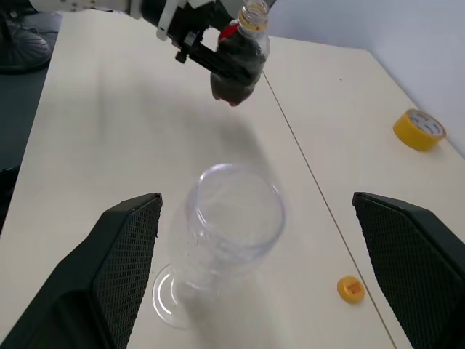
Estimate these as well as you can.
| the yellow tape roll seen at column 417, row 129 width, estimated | 8 cm. |
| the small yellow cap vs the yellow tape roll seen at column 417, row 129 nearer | The small yellow cap. |
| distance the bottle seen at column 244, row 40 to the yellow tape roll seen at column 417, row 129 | 42 cm. |
